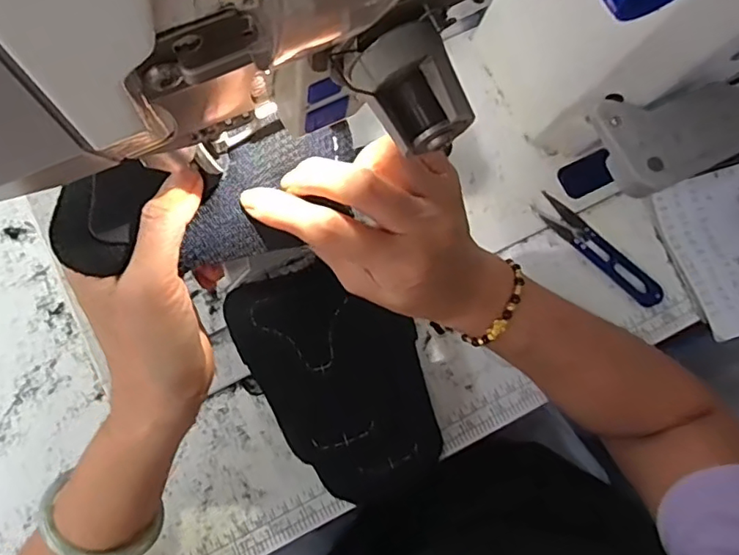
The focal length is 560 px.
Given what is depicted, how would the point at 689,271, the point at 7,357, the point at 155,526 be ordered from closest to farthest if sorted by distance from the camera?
the point at 155,526, the point at 7,357, the point at 689,271

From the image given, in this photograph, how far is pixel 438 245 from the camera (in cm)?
24.5

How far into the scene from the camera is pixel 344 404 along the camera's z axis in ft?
1.19

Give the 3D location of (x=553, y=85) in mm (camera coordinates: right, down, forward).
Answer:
(139, -145, 434)

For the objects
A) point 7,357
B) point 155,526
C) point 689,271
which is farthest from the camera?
point 689,271

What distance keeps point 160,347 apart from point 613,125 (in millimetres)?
312

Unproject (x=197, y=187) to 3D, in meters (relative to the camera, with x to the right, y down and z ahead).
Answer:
(-0.076, -0.040, 0.244)

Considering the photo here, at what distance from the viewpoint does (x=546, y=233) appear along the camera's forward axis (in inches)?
17.90

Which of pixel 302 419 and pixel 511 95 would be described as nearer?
pixel 302 419

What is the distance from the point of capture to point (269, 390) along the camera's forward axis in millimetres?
366

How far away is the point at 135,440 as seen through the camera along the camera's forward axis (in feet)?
0.80

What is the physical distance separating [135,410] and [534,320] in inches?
8.38

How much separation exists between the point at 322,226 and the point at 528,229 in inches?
10.62

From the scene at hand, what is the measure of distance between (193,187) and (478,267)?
0.15 m

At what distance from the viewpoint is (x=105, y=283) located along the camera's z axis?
23.1cm

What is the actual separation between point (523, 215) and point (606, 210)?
0.222 feet

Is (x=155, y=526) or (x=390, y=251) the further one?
(x=155, y=526)

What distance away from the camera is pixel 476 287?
0.29 m

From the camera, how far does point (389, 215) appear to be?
0.23m

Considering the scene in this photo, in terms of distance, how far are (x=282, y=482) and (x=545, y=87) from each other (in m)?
0.35

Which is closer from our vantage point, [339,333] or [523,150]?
[339,333]

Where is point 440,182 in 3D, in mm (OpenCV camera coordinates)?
(32, -43, 255)

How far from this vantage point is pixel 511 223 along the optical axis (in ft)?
1.49
